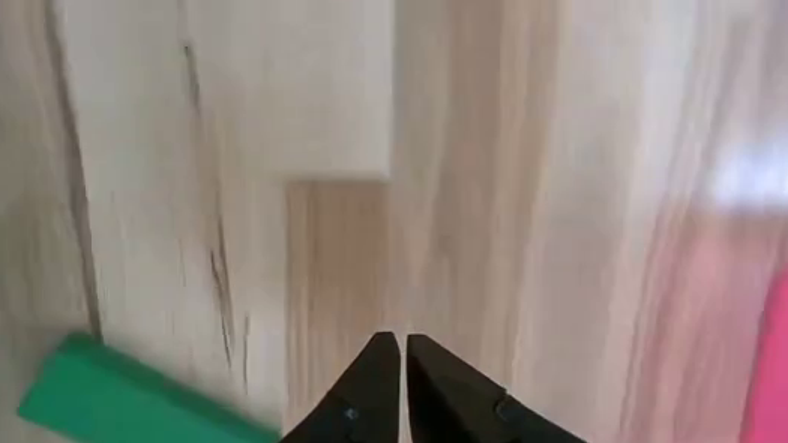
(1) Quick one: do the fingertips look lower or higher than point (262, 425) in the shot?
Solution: higher
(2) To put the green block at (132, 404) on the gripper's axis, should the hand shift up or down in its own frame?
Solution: down
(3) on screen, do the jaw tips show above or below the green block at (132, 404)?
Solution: above
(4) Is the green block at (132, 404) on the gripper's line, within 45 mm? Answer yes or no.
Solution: no
